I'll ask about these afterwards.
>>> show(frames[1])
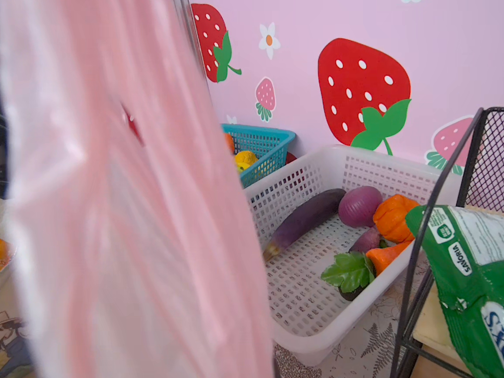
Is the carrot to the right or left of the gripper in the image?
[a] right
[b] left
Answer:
a
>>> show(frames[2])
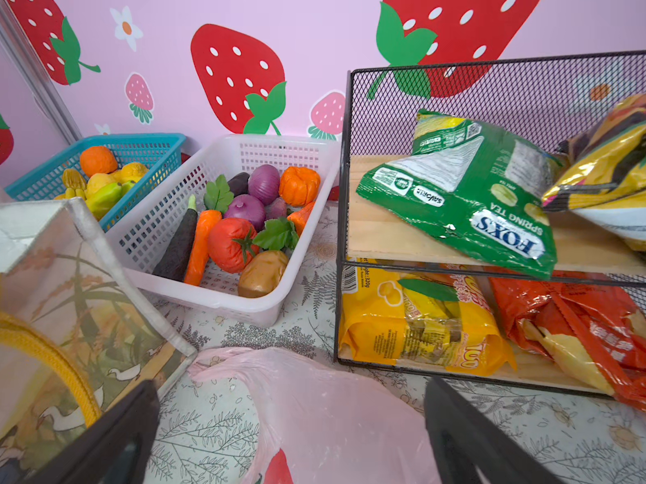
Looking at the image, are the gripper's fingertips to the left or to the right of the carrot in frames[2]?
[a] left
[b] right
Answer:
b
